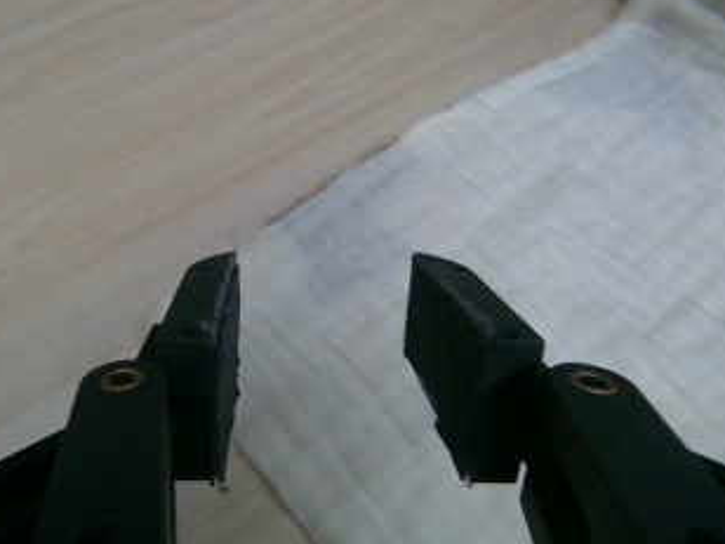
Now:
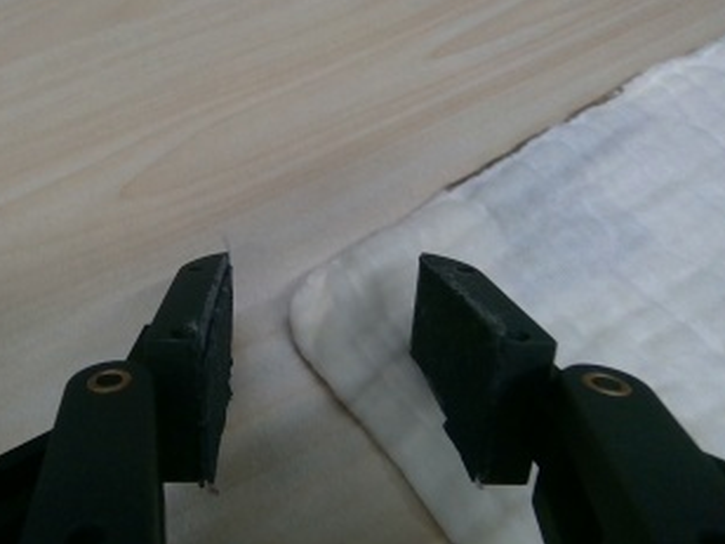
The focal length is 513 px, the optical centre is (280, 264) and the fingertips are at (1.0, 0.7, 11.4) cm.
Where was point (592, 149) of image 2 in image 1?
[373, 186]
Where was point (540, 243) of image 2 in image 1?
[331, 259]
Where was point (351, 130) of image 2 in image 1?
[199, 182]
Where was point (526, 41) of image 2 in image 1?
[332, 103]
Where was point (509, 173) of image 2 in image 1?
[313, 208]
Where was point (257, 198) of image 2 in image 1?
[127, 242]
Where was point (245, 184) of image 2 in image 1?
[118, 232]
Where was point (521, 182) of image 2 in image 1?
[320, 215]
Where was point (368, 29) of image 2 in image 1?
[214, 99]
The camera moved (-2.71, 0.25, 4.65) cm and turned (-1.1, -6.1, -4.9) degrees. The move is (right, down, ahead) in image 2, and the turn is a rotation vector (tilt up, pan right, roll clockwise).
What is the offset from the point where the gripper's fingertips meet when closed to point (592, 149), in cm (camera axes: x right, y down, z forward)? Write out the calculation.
Same point in image 1: (373, 186)
Lens distortion: small
With the camera's turn undone = (373, 186) rotated by (1.1, 6.1, 4.9) degrees = (438, 185)
Parallax in x = 438 - 592 = -154 px
Pixels from centre = 438 - 280 = 158 px
Depth = (focal length * move right - pixels from centre * move ahead) / parallax = (513 * (-2.71) - 158 * 4.65) / (-154) = (-1390.23 - 734.7) / (-154) = -2124.93 / (-154) = 13.8 cm
Right of the camera = (x - centre x) * depth / focal length = (592 - 280) * 13.8 / 513 = 8.4 cm
Down from the camera = (y - centre y) * depth / focal length = (149 - 264) * 13.8 / 513 = -3.1 cm
From the fingertips = (right, down, depth) - fingertips = (8.4, -3.1, 13.8) - (1.0, 0.7, 11.4) = (7.4, -3.8, 2.4) cm
Is that point where the fingertips would close? no
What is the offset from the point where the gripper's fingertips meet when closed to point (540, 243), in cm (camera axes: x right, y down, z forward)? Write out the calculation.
Same point in image 1: (331, 259)
Lens distortion: small
With the camera's turn undone = (331, 259) rotated by (1.1, 6.1, 4.9) degrees = (388, 256)
Parallax in x = 388 - 540 = -152 px
Pixels from centre = 388 - 280 = 108 px
Depth = (focal length * move right - pixels from centre * move ahead) / parallax = (513 * (-2.71) - 108 * 4.65) / (-152) = (-1390.23 - 502.2) / (-152) = -1892.43 / (-152) = 12.5 cm
Right of the camera = (x - centre x) * depth / focal length = (540 - 280) * 12.5 / 513 = 6.3 cm
Down from the camera = (y - centre y) * depth / focal length = (243 - 264) * 12.5 / 513 = -0.5 cm
From the fingertips = (right, down, depth) - fingertips = (6.3, -0.5, 12.5) - (1.0, 0.7, 11.4) = (5.3, -1.2, 1.1) cm
Is that point where the fingertips would close? no
